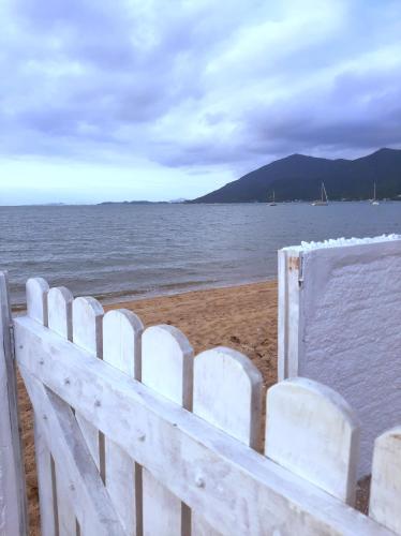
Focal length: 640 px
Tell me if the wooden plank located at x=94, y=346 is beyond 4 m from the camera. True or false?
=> false
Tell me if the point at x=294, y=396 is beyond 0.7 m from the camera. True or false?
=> true
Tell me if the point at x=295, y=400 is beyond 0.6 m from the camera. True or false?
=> true
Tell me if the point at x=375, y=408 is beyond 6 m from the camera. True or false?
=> false
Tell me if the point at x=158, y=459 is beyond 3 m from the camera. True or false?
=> false
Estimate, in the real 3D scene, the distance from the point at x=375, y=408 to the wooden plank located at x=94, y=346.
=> Going straight from the point at x=375, y=408 to the wooden plank located at x=94, y=346 covers 1.227 m.
